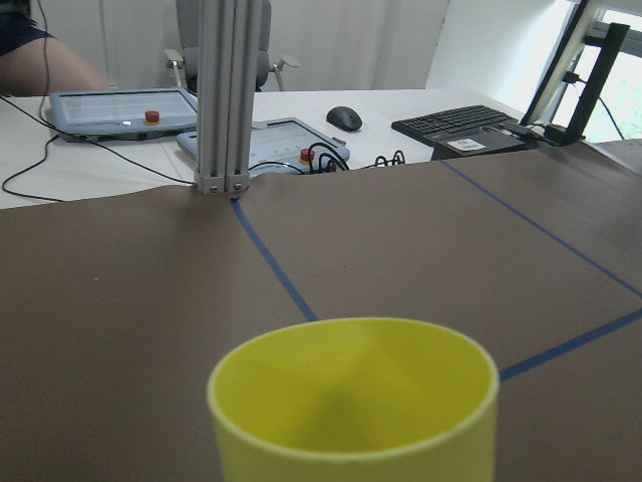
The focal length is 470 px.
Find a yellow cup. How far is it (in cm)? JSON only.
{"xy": [351, 399], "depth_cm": 15.8}
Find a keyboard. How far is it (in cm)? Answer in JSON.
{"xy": [455, 123], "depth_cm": 113.2}
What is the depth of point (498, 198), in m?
0.715
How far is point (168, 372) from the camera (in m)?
0.368
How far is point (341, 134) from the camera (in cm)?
100.5
